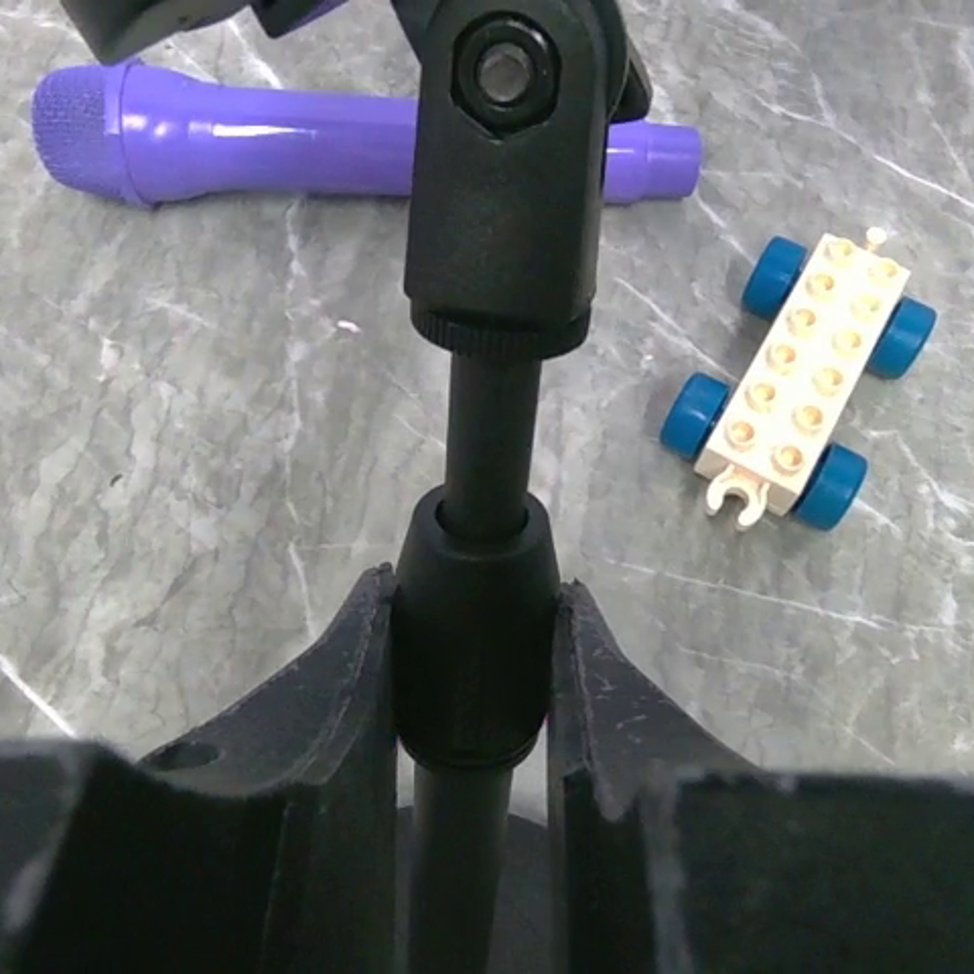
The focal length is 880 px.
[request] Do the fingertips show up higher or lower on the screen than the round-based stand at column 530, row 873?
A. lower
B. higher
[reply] B.
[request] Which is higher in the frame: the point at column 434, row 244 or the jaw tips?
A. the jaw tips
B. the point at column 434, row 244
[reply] B.
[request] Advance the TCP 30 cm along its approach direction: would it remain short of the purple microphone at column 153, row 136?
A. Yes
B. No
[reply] B.
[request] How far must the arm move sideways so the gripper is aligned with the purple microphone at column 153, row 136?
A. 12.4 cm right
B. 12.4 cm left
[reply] B.
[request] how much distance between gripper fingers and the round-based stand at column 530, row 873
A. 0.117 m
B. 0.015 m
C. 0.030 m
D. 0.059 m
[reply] A.
